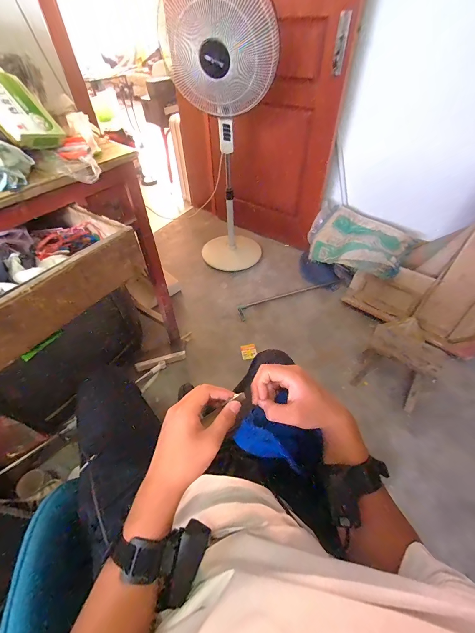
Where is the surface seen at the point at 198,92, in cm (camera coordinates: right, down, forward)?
(-14.7, -85.2, 104.2)

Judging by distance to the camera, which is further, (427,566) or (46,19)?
(46,19)

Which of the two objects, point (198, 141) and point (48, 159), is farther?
point (198, 141)

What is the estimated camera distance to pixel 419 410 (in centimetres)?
104.1

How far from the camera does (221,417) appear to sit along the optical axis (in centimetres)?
34.4

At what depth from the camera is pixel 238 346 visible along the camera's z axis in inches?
50.89

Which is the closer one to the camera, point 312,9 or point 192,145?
point 312,9

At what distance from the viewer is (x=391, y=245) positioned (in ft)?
4.409

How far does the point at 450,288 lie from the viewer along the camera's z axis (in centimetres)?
120.0

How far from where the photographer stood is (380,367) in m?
1.093

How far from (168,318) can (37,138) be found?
704 mm

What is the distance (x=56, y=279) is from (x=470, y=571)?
4.274 ft

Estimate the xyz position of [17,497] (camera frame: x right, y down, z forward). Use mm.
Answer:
(-656, 542, 818)

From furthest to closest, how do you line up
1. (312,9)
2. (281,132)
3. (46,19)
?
(281,132)
(312,9)
(46,19)

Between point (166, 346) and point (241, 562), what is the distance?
1.007 m

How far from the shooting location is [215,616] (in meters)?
0.237

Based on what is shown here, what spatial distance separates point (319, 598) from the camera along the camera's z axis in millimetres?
237

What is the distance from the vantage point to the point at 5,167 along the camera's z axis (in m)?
0.548

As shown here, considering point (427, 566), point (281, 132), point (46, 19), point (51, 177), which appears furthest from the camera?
point (281, 132)

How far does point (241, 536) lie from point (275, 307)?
3.798 feet

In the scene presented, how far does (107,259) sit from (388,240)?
51.24 inches

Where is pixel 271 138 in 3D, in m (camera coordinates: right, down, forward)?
(0.186, -0.975, 1.497)

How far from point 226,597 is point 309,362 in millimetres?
1034
